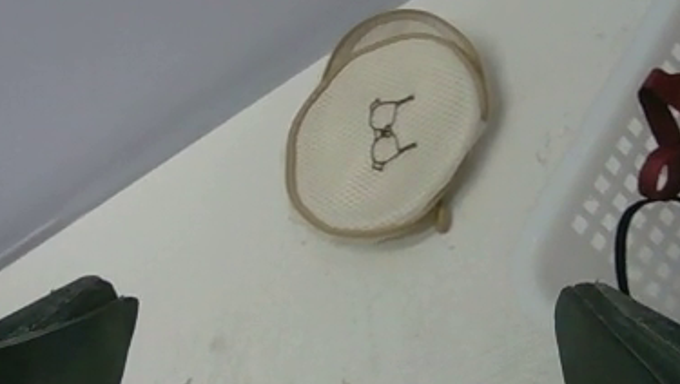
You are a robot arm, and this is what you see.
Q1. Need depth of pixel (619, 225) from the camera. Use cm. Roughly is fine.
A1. 33

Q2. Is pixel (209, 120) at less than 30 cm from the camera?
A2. No

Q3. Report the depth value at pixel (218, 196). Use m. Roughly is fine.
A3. 0.71

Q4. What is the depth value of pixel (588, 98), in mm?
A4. 498

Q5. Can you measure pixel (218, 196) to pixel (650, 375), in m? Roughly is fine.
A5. 0.63

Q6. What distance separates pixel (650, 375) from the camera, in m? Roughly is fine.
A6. 0.10

